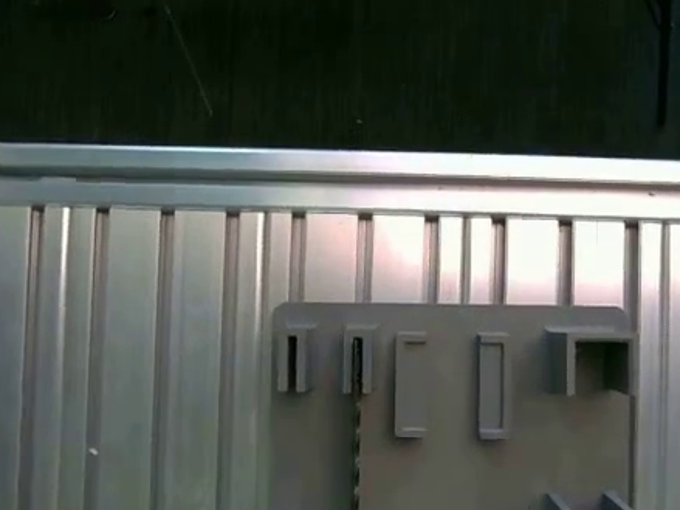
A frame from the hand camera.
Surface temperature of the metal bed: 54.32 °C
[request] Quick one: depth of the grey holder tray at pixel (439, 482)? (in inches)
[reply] 13.4 inches
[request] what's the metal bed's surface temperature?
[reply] 54.32 °C
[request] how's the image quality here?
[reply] Soft and a bit grainy
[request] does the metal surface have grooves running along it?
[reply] Yes, it has a series of parallel grooves.
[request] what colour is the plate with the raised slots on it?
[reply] Matte grey
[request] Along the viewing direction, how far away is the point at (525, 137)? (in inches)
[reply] 45.7 inches
